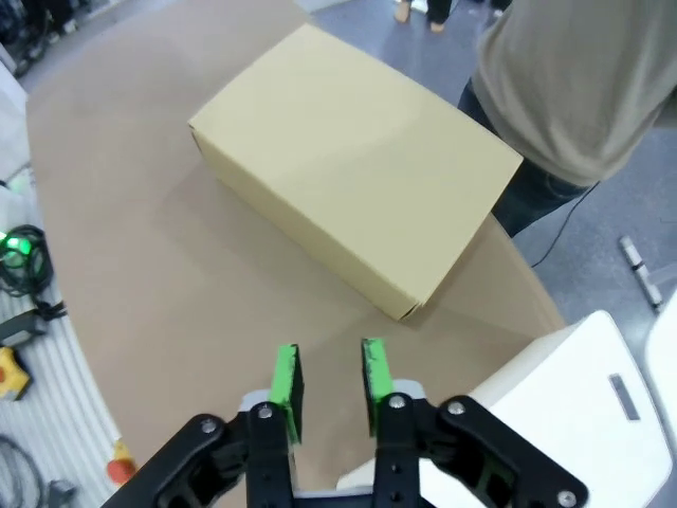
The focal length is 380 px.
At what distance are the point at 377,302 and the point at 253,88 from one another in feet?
0.972

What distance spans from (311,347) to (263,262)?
0.407ft

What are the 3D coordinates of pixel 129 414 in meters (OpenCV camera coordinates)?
(-0.276, 0.200, 0.422)

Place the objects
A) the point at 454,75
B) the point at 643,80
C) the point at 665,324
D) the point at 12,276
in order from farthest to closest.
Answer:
the point at 454,75
the point at 12,276
the point at 665,324
the point at 643,80

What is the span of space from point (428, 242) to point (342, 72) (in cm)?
23.4

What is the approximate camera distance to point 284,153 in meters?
0.395

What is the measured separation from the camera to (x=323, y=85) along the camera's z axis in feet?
1.375

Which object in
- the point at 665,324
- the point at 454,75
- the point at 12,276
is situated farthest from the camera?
the point at 454,75

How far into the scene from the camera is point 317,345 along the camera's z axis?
0.456 metres

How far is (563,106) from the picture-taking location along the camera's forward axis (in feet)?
1.612

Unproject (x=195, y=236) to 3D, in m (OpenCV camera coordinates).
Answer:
(-0.196, -0.034, 0.493)

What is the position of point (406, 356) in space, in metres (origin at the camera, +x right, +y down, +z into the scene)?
(0.082, 0.116, 0.455)

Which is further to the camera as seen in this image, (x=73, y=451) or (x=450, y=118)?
(x=73, y=451)

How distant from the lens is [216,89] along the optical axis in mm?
571

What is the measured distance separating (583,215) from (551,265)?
1.077 ft

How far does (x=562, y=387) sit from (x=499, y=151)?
309 millimetres

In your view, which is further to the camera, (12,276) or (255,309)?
(12,276)

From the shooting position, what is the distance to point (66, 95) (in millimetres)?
580

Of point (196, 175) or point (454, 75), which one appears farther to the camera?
point (454, 75)

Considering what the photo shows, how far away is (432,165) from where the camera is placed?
38.9 cm

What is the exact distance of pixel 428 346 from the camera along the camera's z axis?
18.06 inches

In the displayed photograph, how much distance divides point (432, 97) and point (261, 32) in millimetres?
399

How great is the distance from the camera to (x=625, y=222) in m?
1.492
